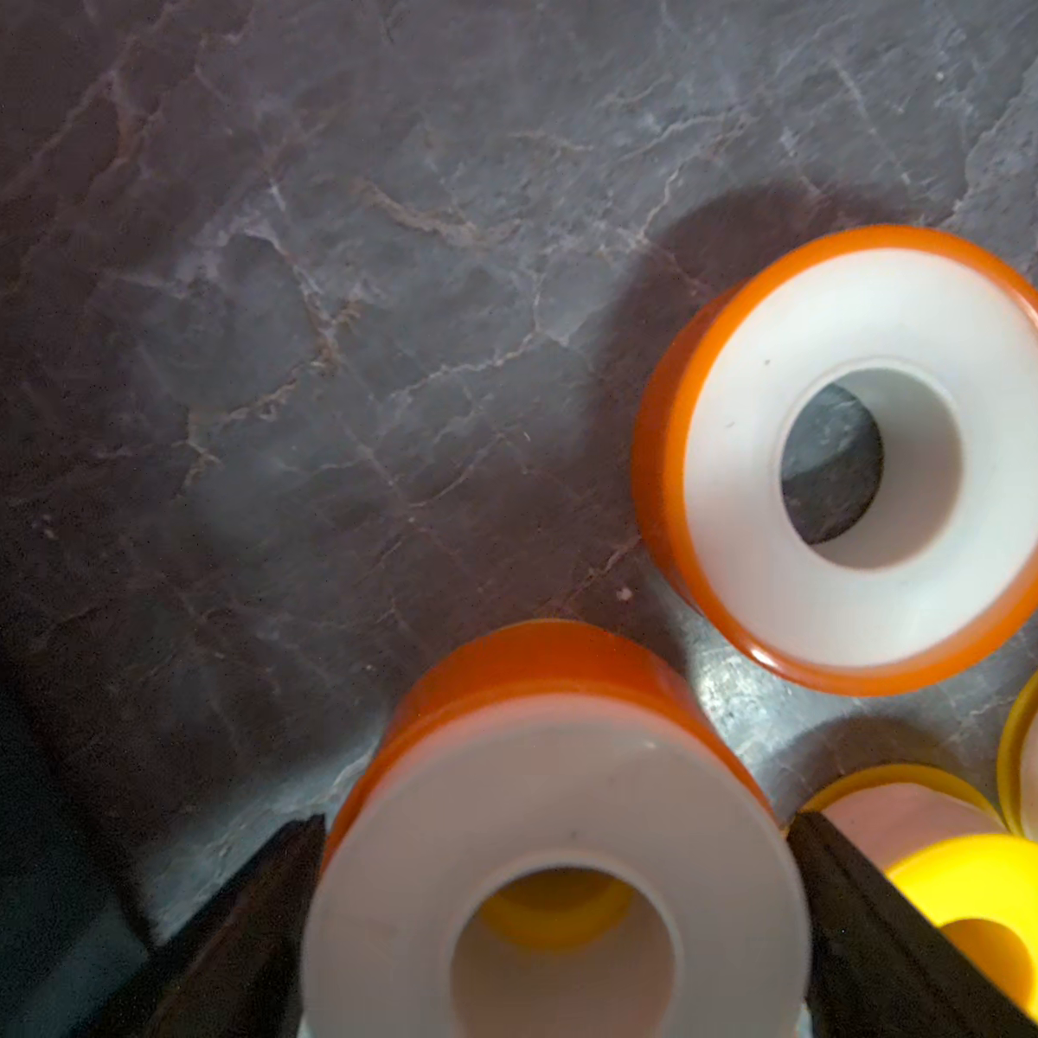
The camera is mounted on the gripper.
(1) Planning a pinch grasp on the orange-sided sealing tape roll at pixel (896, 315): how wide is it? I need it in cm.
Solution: Around 7 centimeters.
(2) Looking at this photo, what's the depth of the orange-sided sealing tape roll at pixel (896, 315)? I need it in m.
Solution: Around 0.09 meters.
